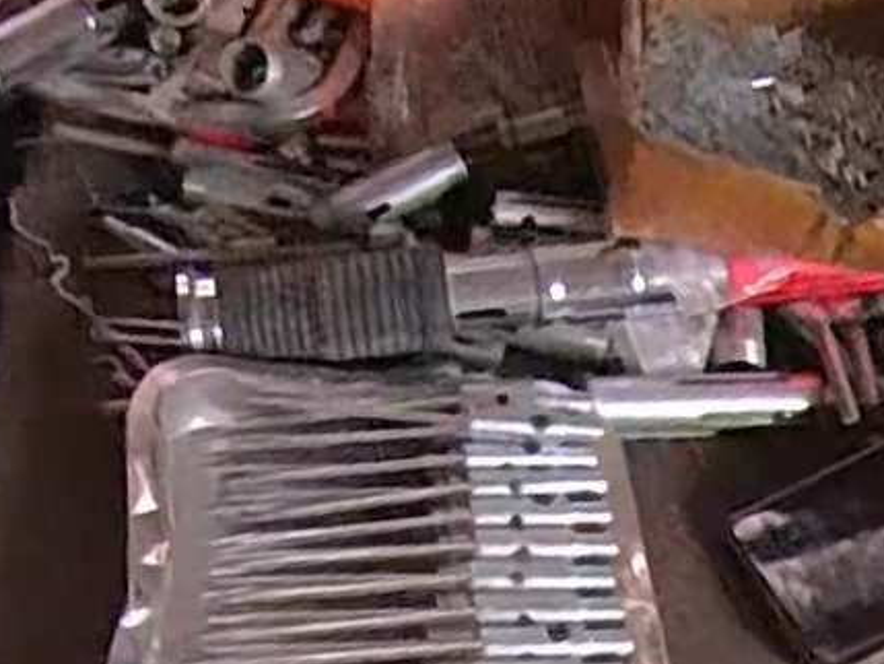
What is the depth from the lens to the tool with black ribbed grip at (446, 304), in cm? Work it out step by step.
Edges: (179, 325), (727, 266)
Physical size parallel to the image plane ≈ 22.0 cm
Size in the image = √((727 − 179)² + (325 − 266)²) = 551 px
Focal length ≈ 1310 px
Depth = focal length × physical size ÷ size in the image = 1310 × 22.0 ÷ 551 = 52.3 cm
